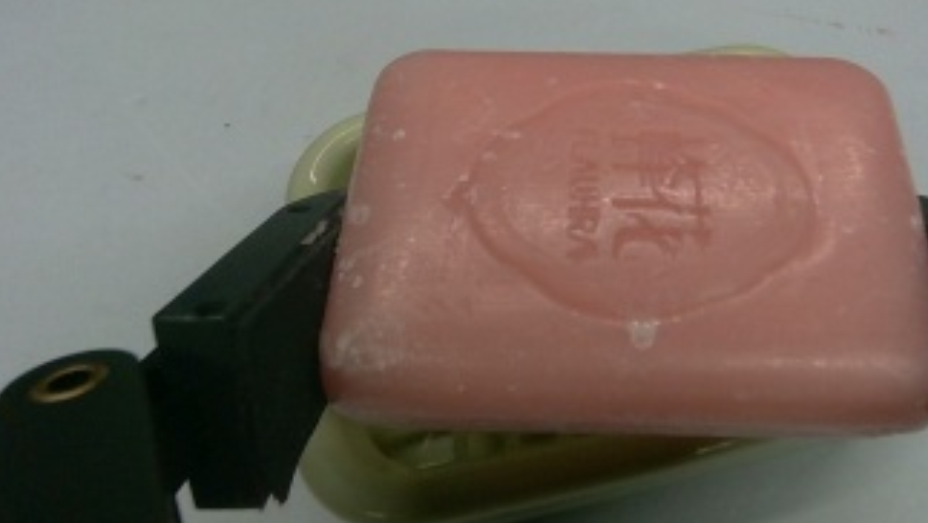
Question: In this picture, how far from the camera is the pink soap bar?
Answer: 7.2 centimetres

Question: For a two-finger grasp, how wide is the pink soap bar?
Answer: 4.9 centimetres

Question: How long is the pink soap bar, measured along its longest visible side?
Answer: 7.2 centimetres

